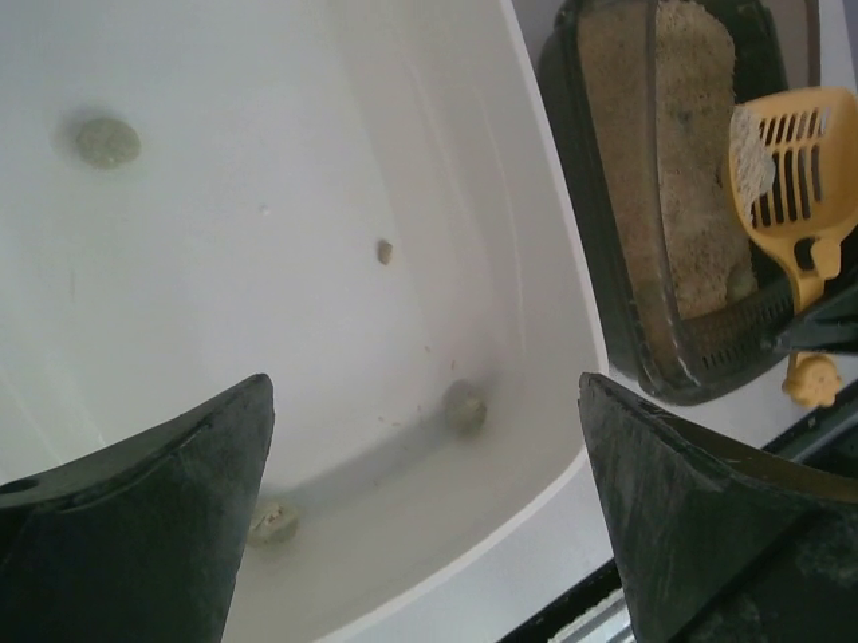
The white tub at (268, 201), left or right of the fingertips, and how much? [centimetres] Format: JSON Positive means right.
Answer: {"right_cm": -10.3}
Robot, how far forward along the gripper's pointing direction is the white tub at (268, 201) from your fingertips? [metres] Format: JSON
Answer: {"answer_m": 0.196}
